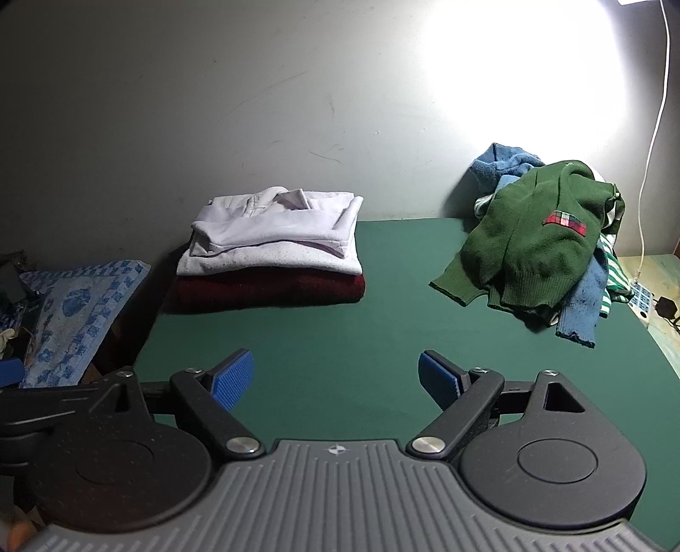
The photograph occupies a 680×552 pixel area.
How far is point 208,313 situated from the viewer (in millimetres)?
421

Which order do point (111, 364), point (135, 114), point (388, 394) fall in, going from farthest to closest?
point (111, 364) > point (135, 114) > point (388, 394)

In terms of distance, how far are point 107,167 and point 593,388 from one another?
2.942 ft

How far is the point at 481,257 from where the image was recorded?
17.34 inches

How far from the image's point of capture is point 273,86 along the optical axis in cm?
45.8

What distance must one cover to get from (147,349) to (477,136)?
67.0 centimetres

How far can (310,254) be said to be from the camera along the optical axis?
0.413 meters

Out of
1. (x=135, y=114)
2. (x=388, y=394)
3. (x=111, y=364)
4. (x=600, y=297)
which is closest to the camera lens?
(x=388, y=394)

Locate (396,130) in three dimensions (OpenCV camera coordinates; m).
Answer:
(0.106, -0.261, 0.525)

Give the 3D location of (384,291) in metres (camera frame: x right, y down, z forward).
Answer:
(0.068, 0.023, 0.453)

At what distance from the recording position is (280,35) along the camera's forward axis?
0.405 metres

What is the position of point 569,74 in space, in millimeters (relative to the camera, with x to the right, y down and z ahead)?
(502, -435, 439)

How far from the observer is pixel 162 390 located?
86mm

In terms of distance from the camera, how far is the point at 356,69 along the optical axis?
452 millimetres

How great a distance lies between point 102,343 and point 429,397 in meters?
0.604

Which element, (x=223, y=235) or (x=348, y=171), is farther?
(x=348, y=171)

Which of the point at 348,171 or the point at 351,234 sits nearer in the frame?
the point at 351,234

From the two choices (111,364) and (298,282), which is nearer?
(298,282)

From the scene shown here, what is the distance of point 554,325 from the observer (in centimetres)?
37.8

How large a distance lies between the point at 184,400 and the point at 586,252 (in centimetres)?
49.7

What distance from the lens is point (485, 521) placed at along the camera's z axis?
34mm

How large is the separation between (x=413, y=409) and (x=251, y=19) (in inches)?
23.87

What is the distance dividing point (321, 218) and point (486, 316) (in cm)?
27.4
